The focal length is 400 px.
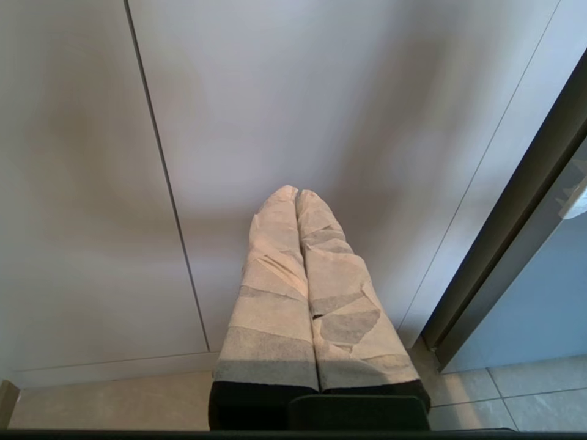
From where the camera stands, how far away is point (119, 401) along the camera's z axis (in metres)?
0.959

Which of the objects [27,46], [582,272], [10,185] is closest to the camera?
[27,46]

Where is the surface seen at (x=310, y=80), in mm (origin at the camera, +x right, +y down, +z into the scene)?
(17, -161, 465)

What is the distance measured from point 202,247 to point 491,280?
55.7cm

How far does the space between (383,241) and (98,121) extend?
502 millimetres

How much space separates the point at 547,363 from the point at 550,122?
781mm

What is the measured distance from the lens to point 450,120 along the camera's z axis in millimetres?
555

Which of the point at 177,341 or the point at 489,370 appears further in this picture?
the point at 489,370

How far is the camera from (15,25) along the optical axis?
1.160 ft

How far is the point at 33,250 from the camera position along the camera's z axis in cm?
56.8

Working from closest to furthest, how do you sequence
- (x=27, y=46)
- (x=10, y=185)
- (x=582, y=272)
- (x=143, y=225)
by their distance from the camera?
(x=27, y=46), (x=10, y=185), (x=143, y=225), (x=582, y=272)

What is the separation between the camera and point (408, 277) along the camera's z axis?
83.8 cm

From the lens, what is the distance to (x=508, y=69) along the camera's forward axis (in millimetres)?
515

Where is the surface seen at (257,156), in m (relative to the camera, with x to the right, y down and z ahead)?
(-0.052, -0.084, 0.531)

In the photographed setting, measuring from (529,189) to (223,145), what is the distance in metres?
0.504

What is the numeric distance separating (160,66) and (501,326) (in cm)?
84.6

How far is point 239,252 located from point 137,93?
1.053ft

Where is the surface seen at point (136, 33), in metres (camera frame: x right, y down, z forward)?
(-0.156, -0.185, 0.383)

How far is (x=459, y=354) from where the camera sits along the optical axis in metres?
0.975

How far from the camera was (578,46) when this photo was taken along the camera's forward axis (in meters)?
0.513

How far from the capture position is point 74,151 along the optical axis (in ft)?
1.517

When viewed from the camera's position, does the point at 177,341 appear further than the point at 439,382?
No

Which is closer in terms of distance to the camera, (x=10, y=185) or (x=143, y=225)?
(x=10, y=185)
